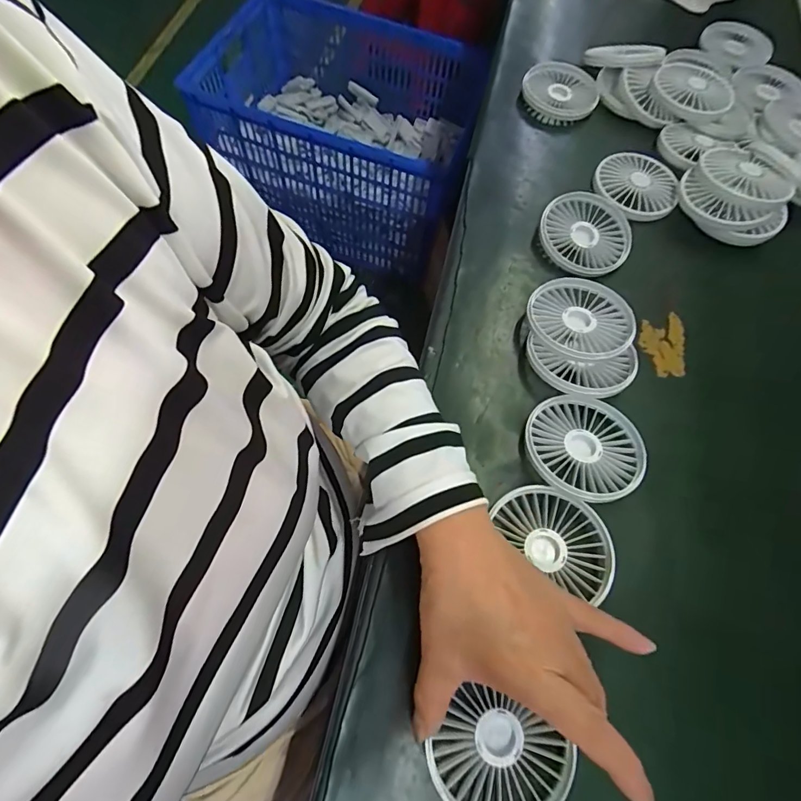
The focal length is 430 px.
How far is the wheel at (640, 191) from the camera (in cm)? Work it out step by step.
Opposite edges: (592, 185), (678, 185)
Real size ≈ 9.0 cm
Size in the image = 678 - 592 = 86 px
Distance from the camera = focal length × real size / size in the image = 430 × 9.0 / 86 = 45.0 cm
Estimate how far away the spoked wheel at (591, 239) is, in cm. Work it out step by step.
Opposite edges: (538, 235), (632, 235)
Real size ≈ 9.1 cm
Size in the image = 632 - 538 = 94 px
Distance from the camera = focal length × real size / size in the image = 430 × 9.1 / 94 = 41.6 cm
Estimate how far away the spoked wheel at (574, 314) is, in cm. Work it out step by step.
Opposite edges: (525, 318), (635, 318)
Real size ≈ 9.4 cm
Size in the image = 635 - 525 = 110 px
Distance from the camera = focal length × real size / size in the image = 430 × 9.4 / 110 = 36.7 cm
